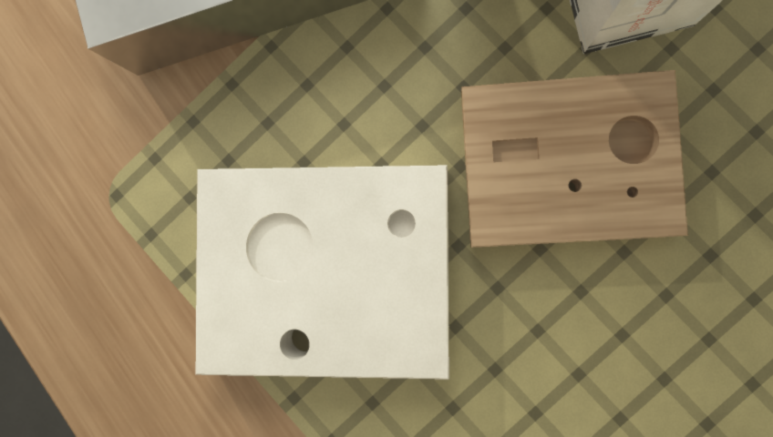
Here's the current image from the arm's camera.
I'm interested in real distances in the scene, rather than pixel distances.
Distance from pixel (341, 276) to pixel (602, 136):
12.0 centimetres
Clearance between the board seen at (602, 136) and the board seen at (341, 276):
0.8 centimetres
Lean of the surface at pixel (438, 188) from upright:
90 degrees
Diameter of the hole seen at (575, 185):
0.5 centimetres
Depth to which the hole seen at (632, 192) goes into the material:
0.8 centimetres
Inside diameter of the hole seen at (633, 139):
2.0 centimetres
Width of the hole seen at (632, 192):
0.4 centimetres
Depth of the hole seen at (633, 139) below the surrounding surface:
1.0 centimetres
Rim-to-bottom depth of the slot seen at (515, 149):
0.3 centimetres
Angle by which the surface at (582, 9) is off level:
90 degrees
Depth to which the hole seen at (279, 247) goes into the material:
0.3 centimetres
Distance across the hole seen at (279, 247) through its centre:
2.8 centimetres
